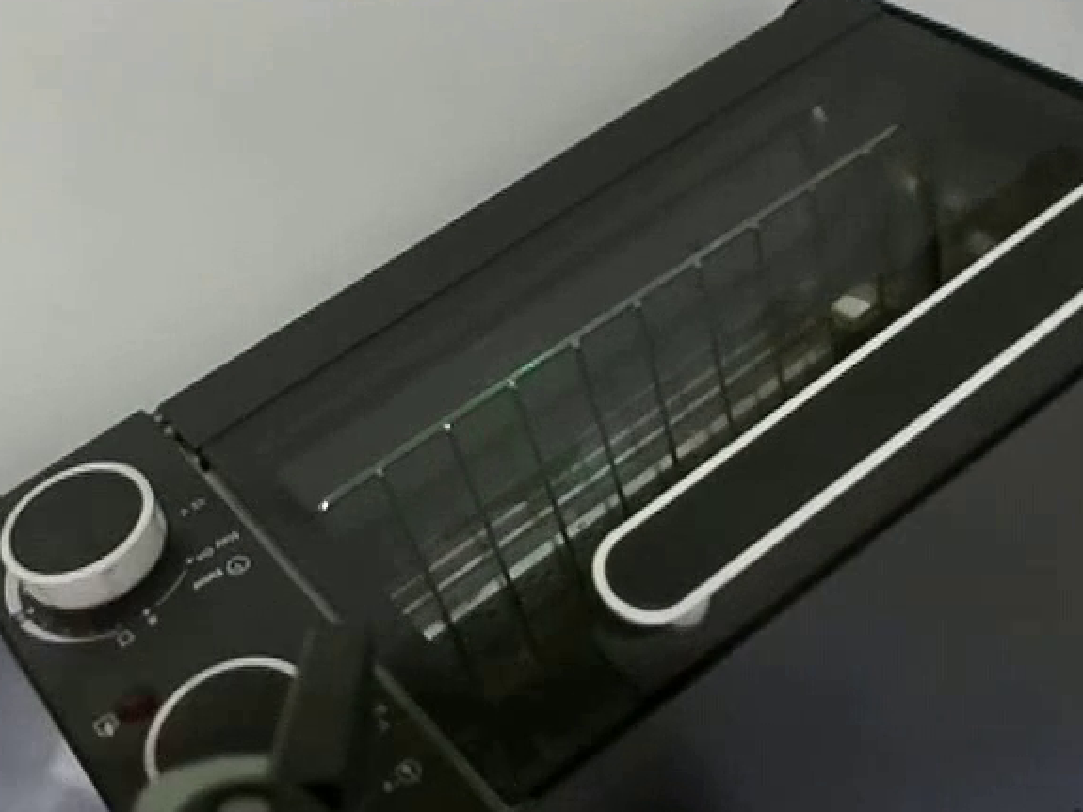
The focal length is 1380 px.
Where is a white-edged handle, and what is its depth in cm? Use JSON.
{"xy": [914, 377], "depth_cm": 34.4}
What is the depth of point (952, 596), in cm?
38.7
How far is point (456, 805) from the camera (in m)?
0.327
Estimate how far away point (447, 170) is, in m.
0.466
